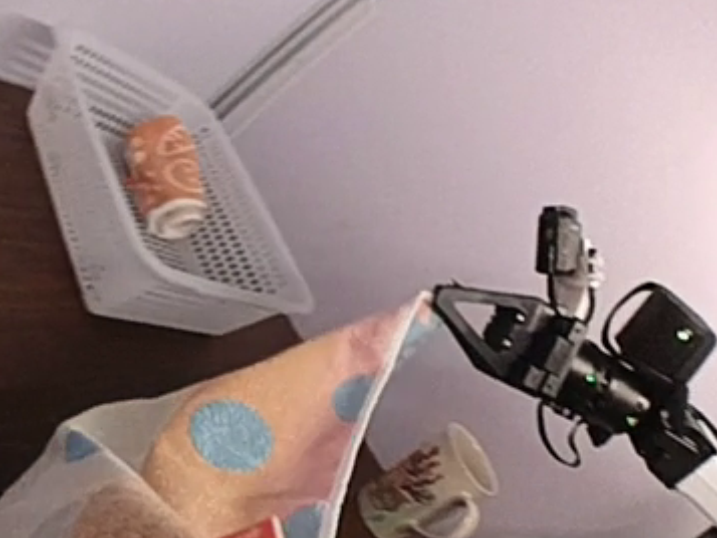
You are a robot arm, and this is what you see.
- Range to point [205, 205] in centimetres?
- Close to 73.4 cm.
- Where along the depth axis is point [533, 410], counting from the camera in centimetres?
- It's roughly 84.1 cm from the lens.
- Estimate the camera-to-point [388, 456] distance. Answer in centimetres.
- Somewhere near 89.1 cm.
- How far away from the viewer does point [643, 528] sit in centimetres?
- The camera is 78.0 cm from point [643, 528].
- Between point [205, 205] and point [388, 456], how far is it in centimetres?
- The distance is about 41.7 cm.
